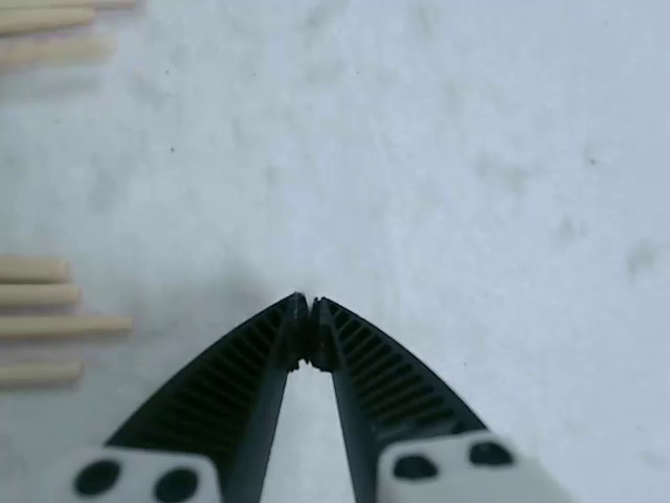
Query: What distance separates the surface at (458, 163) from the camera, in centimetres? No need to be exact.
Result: 15 cm
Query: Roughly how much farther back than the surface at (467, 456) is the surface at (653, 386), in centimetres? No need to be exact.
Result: 8 cm
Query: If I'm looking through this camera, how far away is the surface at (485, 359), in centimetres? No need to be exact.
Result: 15 cm
